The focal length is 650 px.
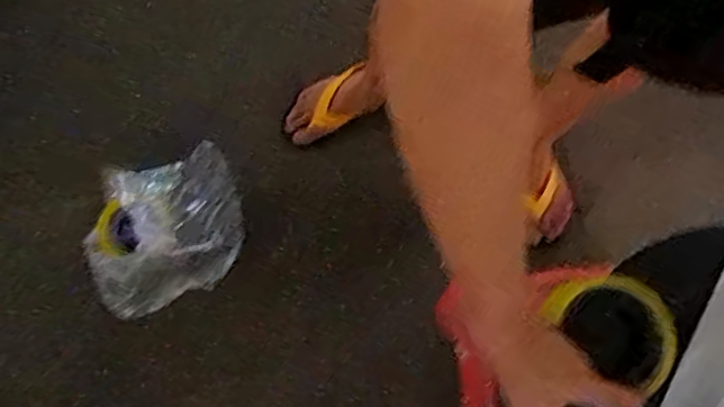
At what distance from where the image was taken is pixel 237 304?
1112mm

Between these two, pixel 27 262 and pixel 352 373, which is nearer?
pixel 27 262

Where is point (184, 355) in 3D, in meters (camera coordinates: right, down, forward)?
(-0.291, 0.250, 1.062)

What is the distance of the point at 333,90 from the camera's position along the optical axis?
1133 millimetres

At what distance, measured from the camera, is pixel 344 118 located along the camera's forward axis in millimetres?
1159

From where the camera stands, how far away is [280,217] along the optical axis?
113.4cm

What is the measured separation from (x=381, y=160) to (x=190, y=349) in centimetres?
47.4

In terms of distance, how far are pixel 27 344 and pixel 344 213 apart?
21.85 inches

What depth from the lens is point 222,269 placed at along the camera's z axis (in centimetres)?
106.2

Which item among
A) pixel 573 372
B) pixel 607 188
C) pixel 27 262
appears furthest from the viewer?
pixel 607 188

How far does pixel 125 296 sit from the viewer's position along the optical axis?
97.7 centimetres

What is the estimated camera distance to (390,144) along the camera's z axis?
121.9 cm

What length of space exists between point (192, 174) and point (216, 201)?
0.063 meters

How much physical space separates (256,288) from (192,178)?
250 millimetres

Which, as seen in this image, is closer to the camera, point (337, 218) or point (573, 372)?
point (573, 372)

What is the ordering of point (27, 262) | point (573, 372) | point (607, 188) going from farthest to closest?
point (607, 188), point (27, 262), point (573, 372)

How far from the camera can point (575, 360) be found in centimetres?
47.7

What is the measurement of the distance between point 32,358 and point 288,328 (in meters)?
0.402

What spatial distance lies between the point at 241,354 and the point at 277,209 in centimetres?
25.4

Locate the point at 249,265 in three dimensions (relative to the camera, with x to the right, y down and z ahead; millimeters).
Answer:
(-192, 106, 1098)

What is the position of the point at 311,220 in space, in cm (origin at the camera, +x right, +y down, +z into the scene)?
(-9.0, 3.1, 116.2)

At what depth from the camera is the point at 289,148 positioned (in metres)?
1.144

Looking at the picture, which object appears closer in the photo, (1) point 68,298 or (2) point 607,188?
(1) point 68,298
